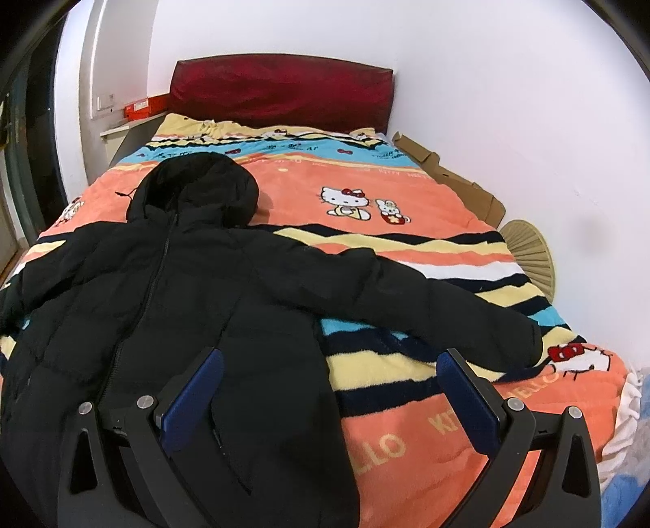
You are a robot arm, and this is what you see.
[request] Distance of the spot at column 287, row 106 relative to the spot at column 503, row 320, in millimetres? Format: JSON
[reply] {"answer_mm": 1536}
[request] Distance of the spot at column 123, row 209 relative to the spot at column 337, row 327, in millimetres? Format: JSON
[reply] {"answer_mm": 628}
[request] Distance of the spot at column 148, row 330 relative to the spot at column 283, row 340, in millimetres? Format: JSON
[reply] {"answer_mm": 173}
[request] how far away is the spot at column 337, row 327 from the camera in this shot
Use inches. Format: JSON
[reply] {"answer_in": 12.2}
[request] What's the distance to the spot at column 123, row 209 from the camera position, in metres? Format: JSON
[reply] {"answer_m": 0.472}
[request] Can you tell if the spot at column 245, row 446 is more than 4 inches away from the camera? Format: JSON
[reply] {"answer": true}
